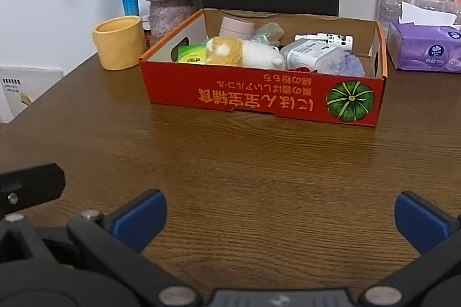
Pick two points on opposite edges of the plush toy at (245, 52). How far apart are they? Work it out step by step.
Actual size ≈ 11.2 cm
Edge pixels: (206, 49), (282, 56)
Size in pixels = √((282 - 206)² + (56 - 49)²) = 76 px
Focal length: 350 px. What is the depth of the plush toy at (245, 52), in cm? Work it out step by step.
Depth = focal length · actual size / size in pixels = 350 · 11.2 / 76 = 51.6 cm
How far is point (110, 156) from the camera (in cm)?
39.3
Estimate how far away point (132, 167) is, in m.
0.38
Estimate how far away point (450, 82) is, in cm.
55.1
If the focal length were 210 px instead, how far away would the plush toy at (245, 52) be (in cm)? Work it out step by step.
Depth = focal length · actual size / size in pixels = 210 · 11.2 / 76 = 30.9 cm
